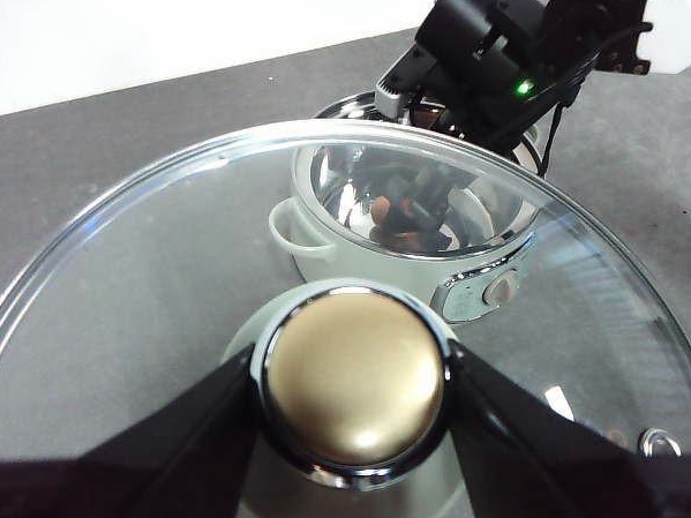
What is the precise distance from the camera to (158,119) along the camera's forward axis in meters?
0.739

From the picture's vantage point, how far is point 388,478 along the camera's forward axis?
0.097m

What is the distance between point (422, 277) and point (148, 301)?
0.289m

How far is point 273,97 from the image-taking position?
0.781 meters

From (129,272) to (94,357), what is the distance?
100 mm

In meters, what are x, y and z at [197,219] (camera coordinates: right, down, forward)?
(-0.173, -0.046, 0.617)

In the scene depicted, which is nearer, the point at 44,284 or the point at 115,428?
the point at 44,284

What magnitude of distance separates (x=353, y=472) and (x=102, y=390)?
0.450m

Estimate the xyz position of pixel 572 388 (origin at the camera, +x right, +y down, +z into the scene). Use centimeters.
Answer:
(21.4, 12.2, 49.5)

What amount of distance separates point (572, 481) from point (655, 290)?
14.0cm

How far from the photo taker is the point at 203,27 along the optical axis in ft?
2.528

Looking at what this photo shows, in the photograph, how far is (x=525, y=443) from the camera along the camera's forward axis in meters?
0.082

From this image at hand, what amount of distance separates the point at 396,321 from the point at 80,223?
0.400 ft

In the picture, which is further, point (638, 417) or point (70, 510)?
point (638, 417)

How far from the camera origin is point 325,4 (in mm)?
829

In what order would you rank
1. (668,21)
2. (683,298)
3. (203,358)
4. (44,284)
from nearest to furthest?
1. (44,284)
2. (668,21)
3. (203,358)
4. (683,298)

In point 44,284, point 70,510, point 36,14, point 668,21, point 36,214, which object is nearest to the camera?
point 70,510

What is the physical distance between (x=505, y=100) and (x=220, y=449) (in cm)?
33.3

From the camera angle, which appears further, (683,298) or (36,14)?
(36,14)

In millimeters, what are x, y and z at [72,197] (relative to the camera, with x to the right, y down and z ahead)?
(-328, -74, 636)

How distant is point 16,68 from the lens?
700 millimetres

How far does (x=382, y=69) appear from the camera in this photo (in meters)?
0.835

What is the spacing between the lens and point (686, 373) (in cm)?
17.3
